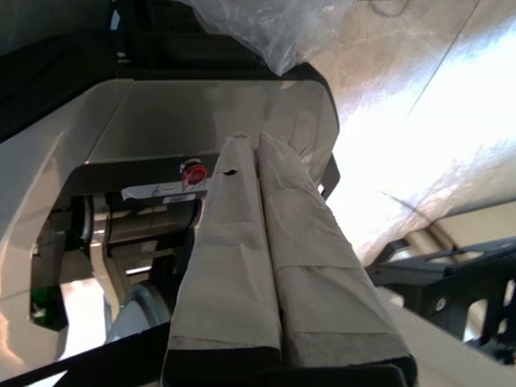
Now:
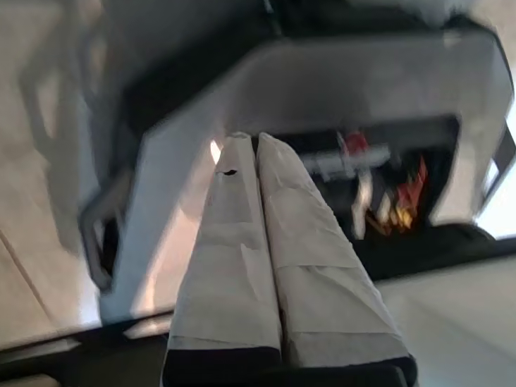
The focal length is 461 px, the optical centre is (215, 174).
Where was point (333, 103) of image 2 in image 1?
[175, 135]
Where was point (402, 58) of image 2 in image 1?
[244, 96]
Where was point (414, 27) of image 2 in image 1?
[256, 69]
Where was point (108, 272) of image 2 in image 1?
out of view
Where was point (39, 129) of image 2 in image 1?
out of view
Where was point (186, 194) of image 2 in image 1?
[15, 223]
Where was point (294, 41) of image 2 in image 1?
[137, 75]
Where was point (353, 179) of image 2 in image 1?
[194, 202]
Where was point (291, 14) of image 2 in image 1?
[137, 40]
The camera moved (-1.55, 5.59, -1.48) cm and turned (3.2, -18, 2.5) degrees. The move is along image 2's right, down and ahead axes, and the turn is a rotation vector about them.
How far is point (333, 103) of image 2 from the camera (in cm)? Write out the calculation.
Match in image 1: (175, 135)
Lens distortion: small
Corrected for the turn = (175, 135) rotated by (-3.2, 18, -2.5) degrees = (321, 159)
Disparity in y = 159 - 103 = 56 px
Pixels from centre = 159 - 174 = -15 px
Depth = (focal length * move down - pixels from centre * move ahead) / disparity = (461 * 5.59 - (-15) * (-1.48)) / 56 = (2576.99 - 22.2) / 56 = 2554.79 / 56 = 45.6 cm
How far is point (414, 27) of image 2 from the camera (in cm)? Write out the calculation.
Match in image 1: (256, 69)
Lens distortion: small
Corrected for the turn = (256, 69) rotated by (-3.2, 18, -2.5) degrees = (405, 84)
Disparity in y = 84 - 27 = 57 px
Pixels from centre = 84 - 174 = -90 px
Depth = (focal length * move down - pixels from centre * move ahead) / disparity = (461 * 5.59 - (-90) * (-1.48)) / 57 = (2576.99 - 133.2) / 57 = 2443.79 / 57 = 42.9 cm
